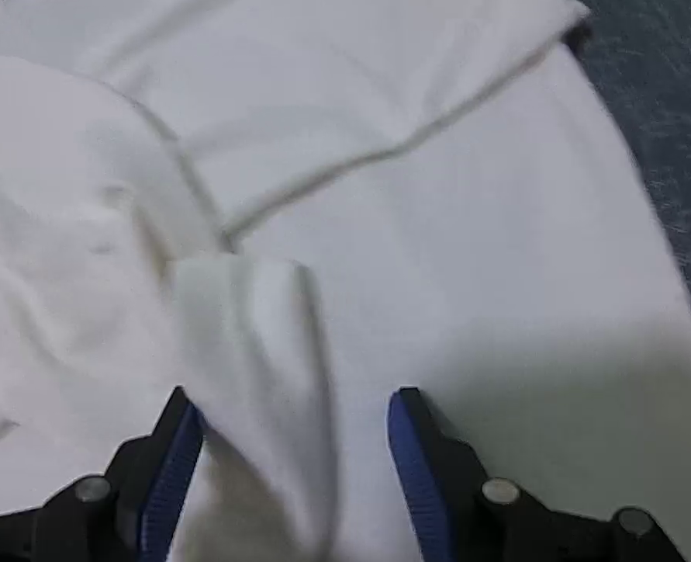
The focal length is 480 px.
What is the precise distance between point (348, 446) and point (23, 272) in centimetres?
13.5

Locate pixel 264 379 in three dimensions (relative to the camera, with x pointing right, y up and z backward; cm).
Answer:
(-2.1, -2.6, -12.1)

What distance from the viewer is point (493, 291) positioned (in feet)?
0.412

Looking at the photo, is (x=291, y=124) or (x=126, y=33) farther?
(x=126, y=33)

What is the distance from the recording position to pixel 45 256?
152mm

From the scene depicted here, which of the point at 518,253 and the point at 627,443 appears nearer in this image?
the point at 627,443

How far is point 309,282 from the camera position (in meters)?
0.134

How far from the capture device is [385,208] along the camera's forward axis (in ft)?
0.459

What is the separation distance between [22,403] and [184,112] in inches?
4.88

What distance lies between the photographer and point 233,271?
0.444ft

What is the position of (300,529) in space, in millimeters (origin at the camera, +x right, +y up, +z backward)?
(-10, -63, -109)

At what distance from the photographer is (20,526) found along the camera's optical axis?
0.200 feet

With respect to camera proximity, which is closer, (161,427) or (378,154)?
(161,427)

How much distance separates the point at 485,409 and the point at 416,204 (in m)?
0.062

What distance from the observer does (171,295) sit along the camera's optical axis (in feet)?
0.435

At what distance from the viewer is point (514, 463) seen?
0.108 meters

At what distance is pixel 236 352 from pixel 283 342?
0.043 ft

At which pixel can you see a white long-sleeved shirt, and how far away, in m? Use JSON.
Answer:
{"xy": [336, 57], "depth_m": 0.165}
